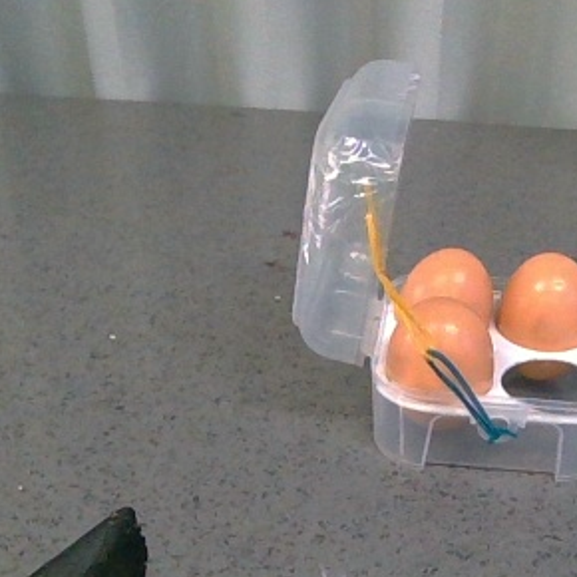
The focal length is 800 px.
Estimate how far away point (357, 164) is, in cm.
26.2
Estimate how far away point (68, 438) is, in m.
0.327
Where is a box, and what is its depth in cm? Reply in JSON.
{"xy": [560, 418], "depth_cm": 29.8}
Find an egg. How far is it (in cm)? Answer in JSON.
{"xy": [448, 271], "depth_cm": 33.6}
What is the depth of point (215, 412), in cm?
34.7
